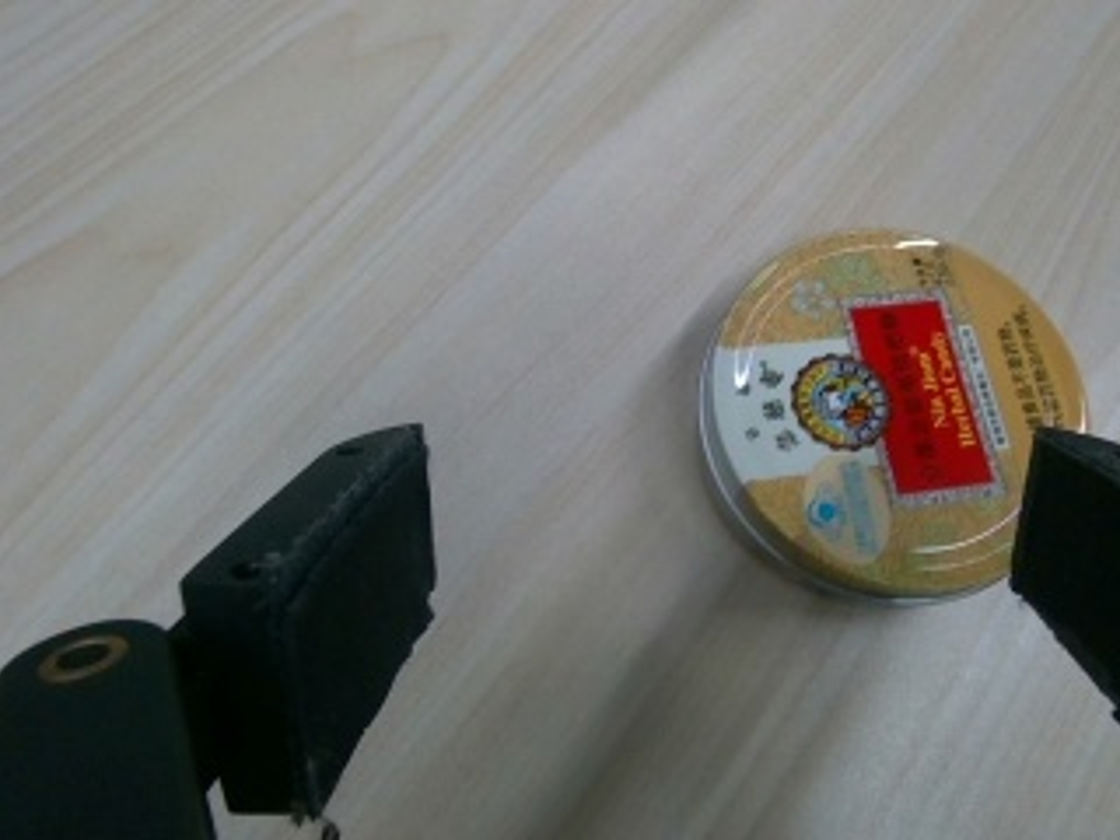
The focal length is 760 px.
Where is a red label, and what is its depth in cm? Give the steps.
Pixel: (932, 446)
Edge pixels: (899, 303), (944, 487)
Span in the image = √((944 − 899)² + (487 − 303)²) = 189 px
Actual span ≈ 3.6 cm
Depth = focal length × actual span ÷ span in the image = 760 × 3.6 ÷ 189 = 14.5 cm
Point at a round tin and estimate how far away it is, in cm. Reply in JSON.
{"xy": [890, 365], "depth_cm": 13.9}
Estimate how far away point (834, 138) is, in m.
0.186
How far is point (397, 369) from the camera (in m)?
0.156
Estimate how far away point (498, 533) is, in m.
0.147
